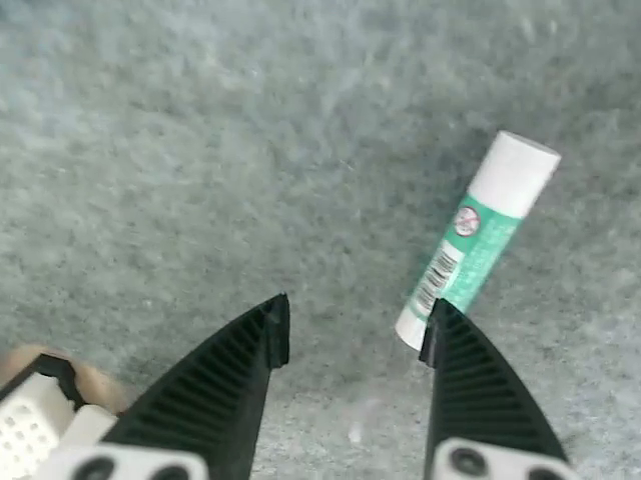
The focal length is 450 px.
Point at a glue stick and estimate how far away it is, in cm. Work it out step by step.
Position in the image: (479, 240)
Edge pixels: (447, 229), (498, 257)
Size in pixels = √((498 − 447)² + (257 − 229)²) = 58 px
Actual size ≈ 1.9 cm
Depth = focal length × actual size / size in pixels = 450 × 1.9 / 58 = 14.7 cm
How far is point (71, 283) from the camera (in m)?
0.184
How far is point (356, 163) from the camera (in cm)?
15.8
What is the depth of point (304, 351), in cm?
19.5
